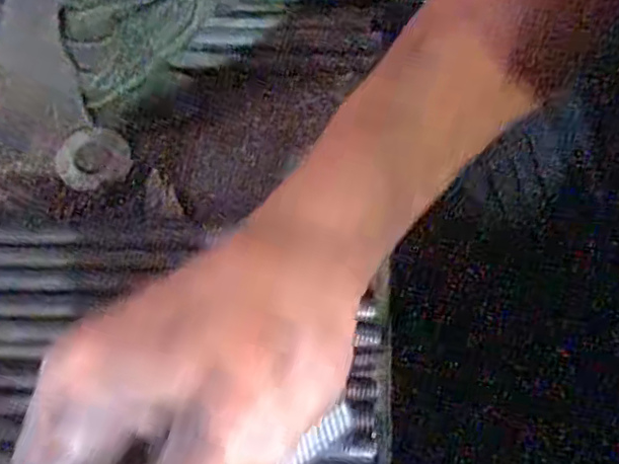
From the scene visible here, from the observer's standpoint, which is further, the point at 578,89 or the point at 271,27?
the point at 271,27

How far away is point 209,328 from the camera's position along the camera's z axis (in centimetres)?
16.4

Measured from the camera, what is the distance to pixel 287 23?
39.0 centimetres

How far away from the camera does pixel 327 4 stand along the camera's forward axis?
395 millimetres

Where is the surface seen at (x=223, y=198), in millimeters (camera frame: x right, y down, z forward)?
(-50, -20, 366)

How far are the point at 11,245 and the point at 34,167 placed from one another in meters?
0.085

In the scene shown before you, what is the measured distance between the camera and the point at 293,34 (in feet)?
1.271

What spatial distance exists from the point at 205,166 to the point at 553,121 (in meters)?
0.194

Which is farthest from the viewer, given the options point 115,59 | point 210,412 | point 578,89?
point 115,59

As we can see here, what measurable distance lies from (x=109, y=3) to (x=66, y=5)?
2.3 cm

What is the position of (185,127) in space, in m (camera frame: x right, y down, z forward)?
(-0.075, -0.064, 0.383)

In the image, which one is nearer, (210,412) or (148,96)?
(210,412)

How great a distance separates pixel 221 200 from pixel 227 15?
115mm

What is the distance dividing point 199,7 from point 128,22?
1.75 inches

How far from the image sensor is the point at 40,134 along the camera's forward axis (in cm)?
39.2

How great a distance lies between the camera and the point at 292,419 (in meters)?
0.161

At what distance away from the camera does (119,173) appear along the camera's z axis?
37.2 centimetres

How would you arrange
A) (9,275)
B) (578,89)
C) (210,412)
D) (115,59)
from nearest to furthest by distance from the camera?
(210,412) < (578,89) < (9,275) < (115,59)

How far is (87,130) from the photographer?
1.258 feet

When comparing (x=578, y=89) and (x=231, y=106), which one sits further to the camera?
(x=231, y=106)

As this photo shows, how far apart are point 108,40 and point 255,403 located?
269 mm

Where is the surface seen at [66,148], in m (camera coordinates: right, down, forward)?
(-0.149, -0.051, 0.384)

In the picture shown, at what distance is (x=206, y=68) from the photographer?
0.385 meters
